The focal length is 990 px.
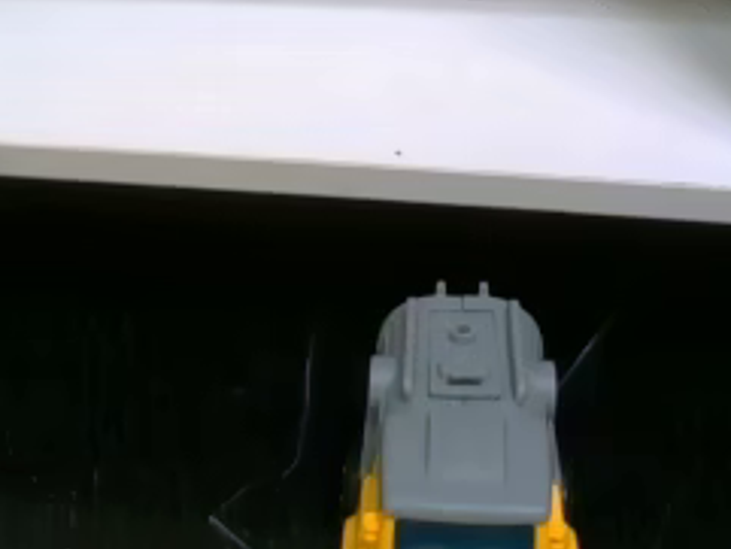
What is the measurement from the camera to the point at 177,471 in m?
0.320

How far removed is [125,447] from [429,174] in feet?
0.448

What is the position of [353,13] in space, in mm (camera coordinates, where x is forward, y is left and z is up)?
(411, 5, 109)

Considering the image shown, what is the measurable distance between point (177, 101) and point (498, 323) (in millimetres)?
147

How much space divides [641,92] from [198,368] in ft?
0.619

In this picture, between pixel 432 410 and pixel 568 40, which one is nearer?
pixel 432 410

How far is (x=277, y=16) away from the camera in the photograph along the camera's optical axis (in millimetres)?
409

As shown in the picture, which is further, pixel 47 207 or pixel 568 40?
pixel 47 207

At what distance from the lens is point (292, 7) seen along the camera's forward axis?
0.419m

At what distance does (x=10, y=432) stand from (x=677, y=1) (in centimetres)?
32.1

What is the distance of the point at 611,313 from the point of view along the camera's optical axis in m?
0.394

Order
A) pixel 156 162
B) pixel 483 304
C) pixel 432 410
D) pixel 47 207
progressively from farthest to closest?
pixel 47 207
pixel 156 162
pixel 483 304
pixel 432 410

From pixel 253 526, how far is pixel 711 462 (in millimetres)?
150

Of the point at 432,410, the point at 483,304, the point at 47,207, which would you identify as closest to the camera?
the point at 432,410

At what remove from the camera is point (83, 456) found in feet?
1.074

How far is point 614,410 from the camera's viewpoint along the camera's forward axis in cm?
34.5

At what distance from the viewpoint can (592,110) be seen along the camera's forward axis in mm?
338

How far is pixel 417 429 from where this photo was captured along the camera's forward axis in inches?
9.23

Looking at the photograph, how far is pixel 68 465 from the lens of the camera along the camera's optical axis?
0.323 metres

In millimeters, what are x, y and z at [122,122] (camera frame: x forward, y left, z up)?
(327, 81, 51)

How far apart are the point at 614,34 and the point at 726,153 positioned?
10.0 centimetres

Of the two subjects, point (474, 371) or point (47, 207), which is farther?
point (47, 207)

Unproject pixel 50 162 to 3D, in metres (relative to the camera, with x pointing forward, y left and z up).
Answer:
(0.318, 0.103, 0.037)
